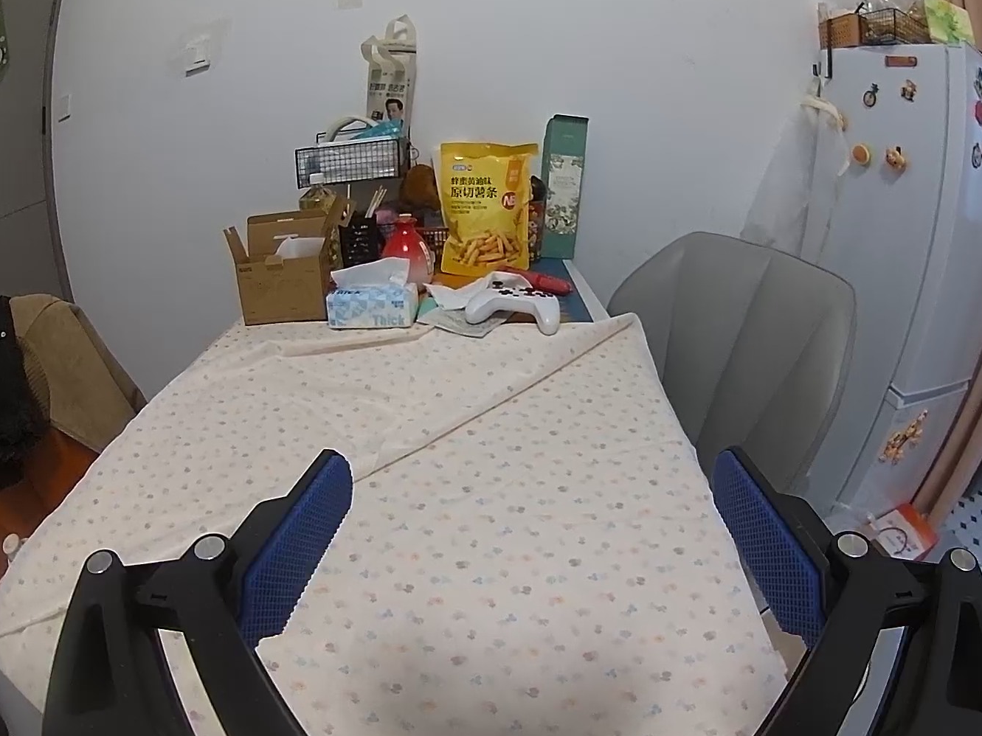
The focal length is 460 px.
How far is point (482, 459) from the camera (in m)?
0.449
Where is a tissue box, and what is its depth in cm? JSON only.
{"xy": [364, 307], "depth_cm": 68.5}
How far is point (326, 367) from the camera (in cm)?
58.8
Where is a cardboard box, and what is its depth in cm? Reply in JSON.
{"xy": [277, 290], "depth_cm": 68.9}
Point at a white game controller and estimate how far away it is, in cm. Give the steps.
Pixel: (511, 294)
Endpoints: (474, 295), (559, 308)
Size in the image = √((559 - 474)² + (308 - 295)²) = 86 px
Physical size ≈ 14.3 cm
Depth = focal length × physical size / size in the image = 460 × 14.3 / 86 = 76.5 cm
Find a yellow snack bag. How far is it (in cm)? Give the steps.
Pixel: (482, 178)
Endpoints: (442, 208), (527, 210)
Size in the image = √((527 - 442)² + (210 - 208)²) = 85 px
Physical size ≈ 18.3 cm
Depth = focal length × physical size / size in the image = 460 × 18.3 / 85 = 99.0 cm
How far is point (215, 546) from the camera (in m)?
0.062
